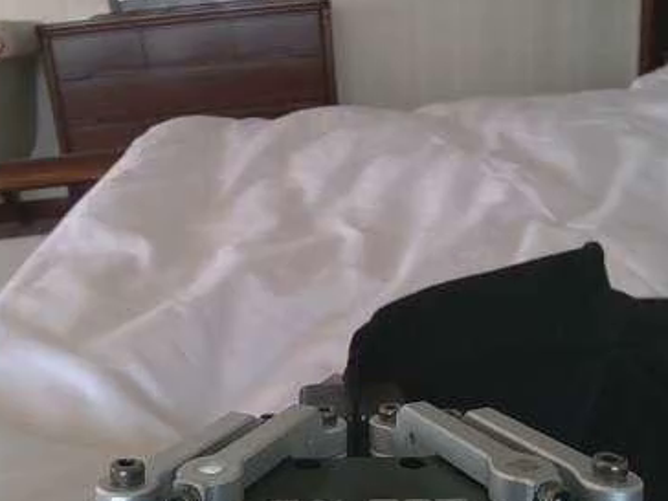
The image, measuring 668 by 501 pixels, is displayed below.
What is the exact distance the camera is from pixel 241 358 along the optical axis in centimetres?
45.2

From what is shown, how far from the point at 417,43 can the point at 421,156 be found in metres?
2.681

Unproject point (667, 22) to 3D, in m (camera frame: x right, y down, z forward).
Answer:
(1.567, -1.074, 3.430)

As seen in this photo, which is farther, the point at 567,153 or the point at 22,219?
the point at 22,219

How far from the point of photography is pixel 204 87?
2.887 metres

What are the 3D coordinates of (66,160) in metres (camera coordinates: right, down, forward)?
(-0.560, -0.188, 1.489)

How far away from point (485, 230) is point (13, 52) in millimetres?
2443

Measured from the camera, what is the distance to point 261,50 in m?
2.878

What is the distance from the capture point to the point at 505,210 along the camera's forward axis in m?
0.682

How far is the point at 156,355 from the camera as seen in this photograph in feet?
1.387

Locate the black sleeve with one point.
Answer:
[505, 333]

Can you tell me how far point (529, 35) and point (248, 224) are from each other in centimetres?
314.0

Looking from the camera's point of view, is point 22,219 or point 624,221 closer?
point 624,221

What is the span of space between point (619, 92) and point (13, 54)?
83.19 inches

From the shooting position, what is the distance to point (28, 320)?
47.1 cm

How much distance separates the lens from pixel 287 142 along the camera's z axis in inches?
44.34

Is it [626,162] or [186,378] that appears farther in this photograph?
[626,162]

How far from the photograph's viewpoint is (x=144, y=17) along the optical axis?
278.4 centimetres
